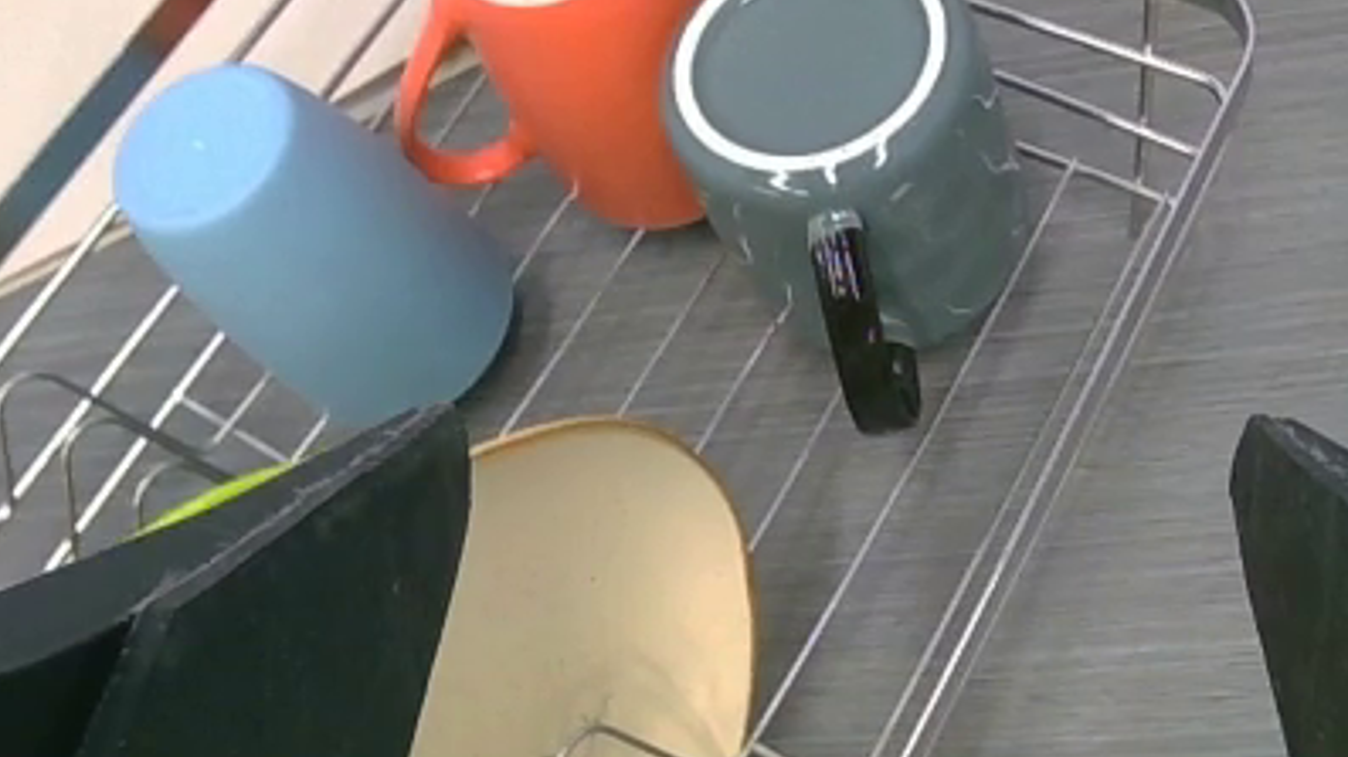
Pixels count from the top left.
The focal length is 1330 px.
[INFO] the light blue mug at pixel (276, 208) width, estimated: 65 mm
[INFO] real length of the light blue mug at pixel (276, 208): 117 mm
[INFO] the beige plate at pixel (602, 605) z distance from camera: 294 mm
